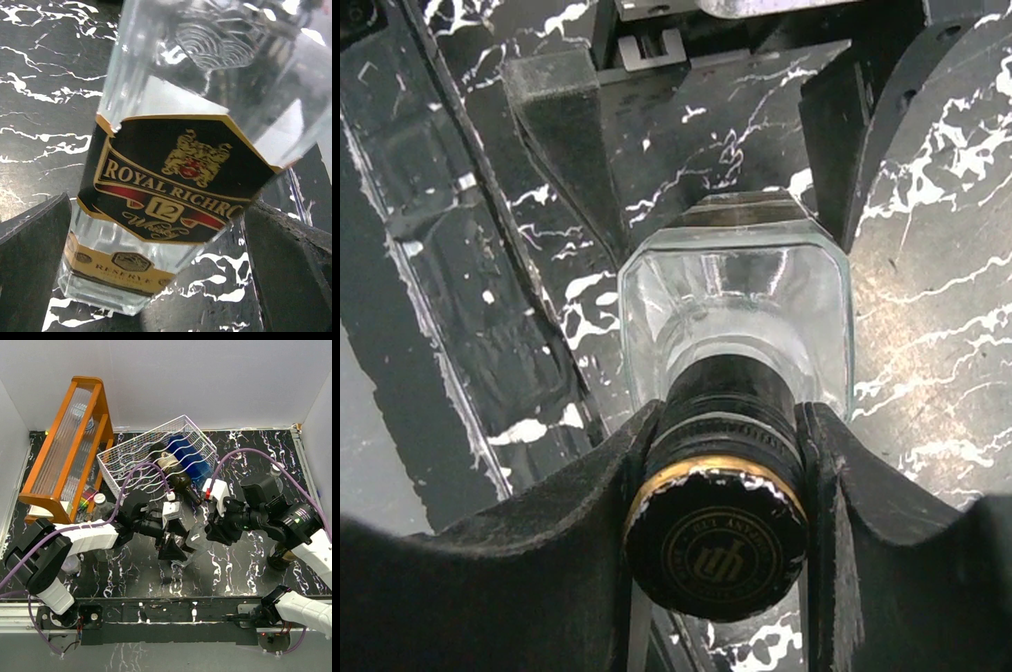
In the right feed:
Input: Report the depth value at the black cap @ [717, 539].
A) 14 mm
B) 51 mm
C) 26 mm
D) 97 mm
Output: D
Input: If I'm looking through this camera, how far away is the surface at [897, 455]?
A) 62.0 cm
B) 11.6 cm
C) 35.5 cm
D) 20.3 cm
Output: C
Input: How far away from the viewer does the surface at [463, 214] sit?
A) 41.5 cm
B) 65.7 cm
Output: A
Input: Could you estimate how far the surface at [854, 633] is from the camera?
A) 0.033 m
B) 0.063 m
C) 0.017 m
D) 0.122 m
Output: B
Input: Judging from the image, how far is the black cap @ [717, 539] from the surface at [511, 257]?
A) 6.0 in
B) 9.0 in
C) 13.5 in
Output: C
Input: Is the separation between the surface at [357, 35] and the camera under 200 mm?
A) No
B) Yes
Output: A
